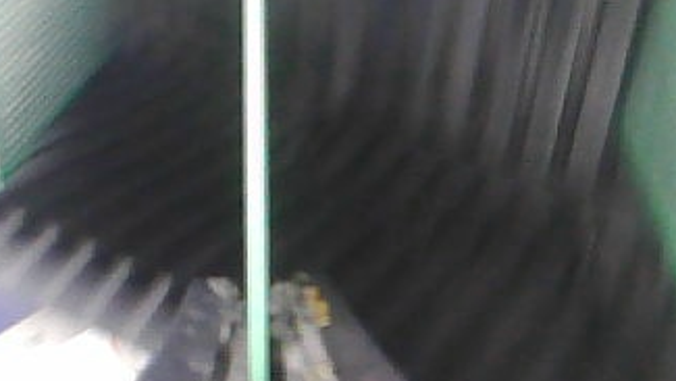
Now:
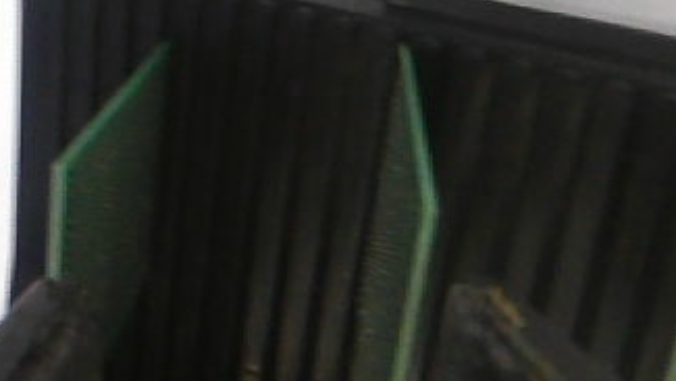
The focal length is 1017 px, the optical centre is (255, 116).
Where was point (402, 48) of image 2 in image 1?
out of view
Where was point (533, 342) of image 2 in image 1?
on the gripper
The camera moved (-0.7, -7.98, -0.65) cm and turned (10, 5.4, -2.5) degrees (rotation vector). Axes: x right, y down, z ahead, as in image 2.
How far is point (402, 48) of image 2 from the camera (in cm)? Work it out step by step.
In image 1: out of view, so can't triangulate
Depth: about 20.6 cm
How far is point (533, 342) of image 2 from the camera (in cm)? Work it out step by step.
In image 1: it moves with the camera, so can't triangulate
Depth: about 10.3 cm
